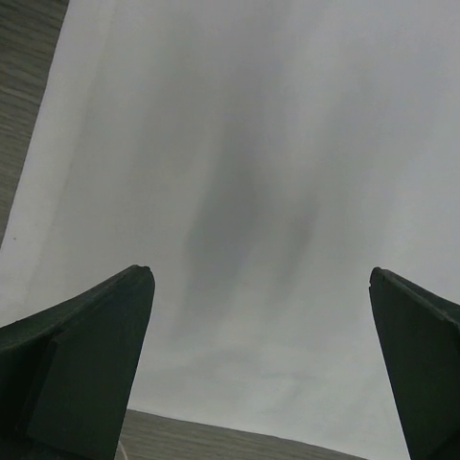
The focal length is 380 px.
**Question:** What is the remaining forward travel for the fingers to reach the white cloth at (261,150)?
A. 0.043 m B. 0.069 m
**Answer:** B

